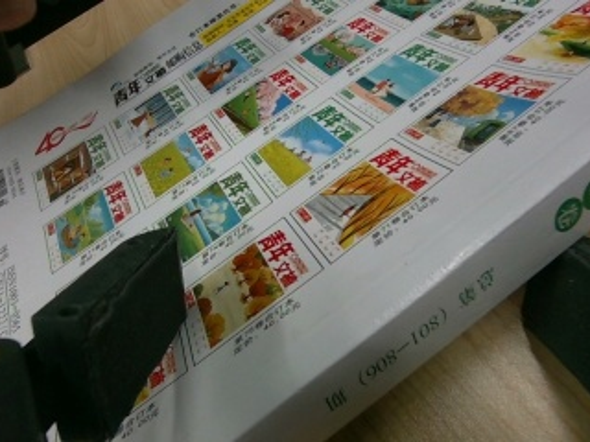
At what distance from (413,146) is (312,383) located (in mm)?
59

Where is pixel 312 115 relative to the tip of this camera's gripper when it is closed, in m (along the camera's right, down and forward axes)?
(-0.010, -0.038, 0.008)

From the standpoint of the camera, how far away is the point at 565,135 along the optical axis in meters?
0.078

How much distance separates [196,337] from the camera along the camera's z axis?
8.9 centimetres

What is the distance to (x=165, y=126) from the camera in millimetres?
152

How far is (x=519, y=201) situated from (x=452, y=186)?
0.045 ft

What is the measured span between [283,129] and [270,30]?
0.236 feet

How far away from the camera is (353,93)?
118 mm

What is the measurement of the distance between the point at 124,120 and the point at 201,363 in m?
0.122

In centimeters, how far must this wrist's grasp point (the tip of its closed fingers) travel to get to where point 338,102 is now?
4.2

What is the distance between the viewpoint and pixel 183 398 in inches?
3.16

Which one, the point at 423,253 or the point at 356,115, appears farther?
the point at 356,115

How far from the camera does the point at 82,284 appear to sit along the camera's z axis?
0.227ft

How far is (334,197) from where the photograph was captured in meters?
0.096

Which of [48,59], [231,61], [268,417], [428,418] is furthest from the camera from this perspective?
[48,59]

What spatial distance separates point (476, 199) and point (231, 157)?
7.2 cm

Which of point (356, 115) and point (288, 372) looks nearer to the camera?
point (288, 372)

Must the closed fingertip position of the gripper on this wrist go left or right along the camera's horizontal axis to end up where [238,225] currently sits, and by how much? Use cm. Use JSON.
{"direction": "left", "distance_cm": 2.9}

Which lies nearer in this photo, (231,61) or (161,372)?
(161,372)

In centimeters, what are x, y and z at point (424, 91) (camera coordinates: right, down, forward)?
(3.4, -3.4, 10.4)

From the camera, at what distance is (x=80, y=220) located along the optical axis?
0.446 feet

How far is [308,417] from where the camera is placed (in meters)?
0.074

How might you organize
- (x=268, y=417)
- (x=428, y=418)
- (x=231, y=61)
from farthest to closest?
(x=231, y=61)
(x=428, y=418)
(x=268, y=417)

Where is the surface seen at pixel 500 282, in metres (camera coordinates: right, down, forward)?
(0.041, 0.012, 0.076)

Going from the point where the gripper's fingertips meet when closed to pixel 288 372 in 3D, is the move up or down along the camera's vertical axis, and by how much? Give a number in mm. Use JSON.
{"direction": "down", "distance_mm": 21}

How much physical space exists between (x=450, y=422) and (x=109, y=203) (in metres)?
0.119

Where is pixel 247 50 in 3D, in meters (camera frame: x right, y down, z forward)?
(-0.019, -0.070, 0.165)
